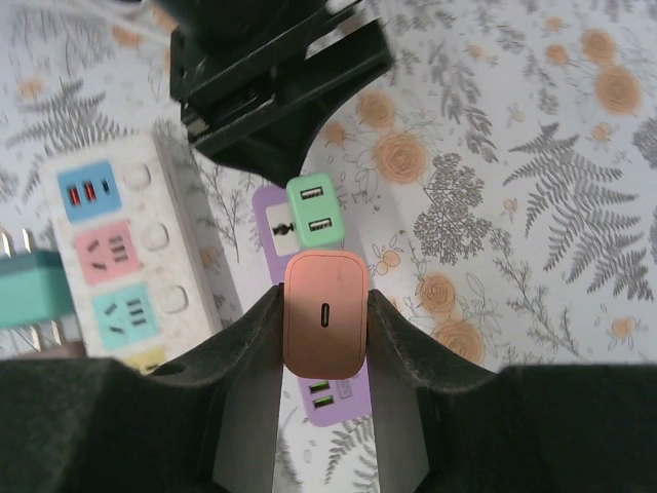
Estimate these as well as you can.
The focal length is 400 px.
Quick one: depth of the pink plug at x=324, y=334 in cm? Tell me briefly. Approximately 13.2 centimeters.
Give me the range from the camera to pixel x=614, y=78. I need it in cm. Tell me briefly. Roughly 33.3 centimeters.
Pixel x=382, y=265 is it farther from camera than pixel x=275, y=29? yes
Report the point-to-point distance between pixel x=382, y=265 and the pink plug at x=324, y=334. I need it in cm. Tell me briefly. Looks like 17.1 centimeters.
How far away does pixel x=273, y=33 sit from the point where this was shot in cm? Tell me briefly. Depth: 15.7 centimeters.
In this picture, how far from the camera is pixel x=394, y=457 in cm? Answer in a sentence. The depth is 8.2 centimeters.
